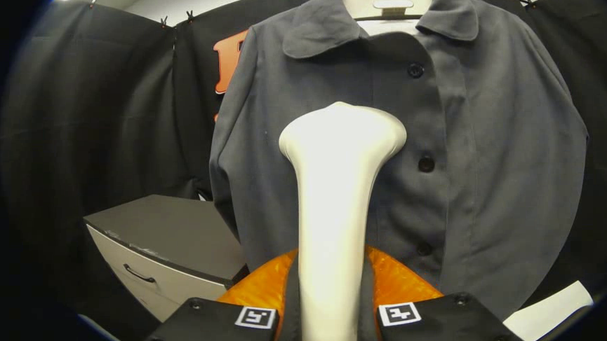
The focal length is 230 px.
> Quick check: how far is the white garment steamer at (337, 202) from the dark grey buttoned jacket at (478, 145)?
5.7 inches.
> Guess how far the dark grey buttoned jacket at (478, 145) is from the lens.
6.1 inches.
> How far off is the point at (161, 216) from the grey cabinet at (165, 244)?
6.9 inches.
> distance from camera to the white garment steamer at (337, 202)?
4.7 inches.
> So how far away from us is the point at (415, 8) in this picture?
6.4 inches.
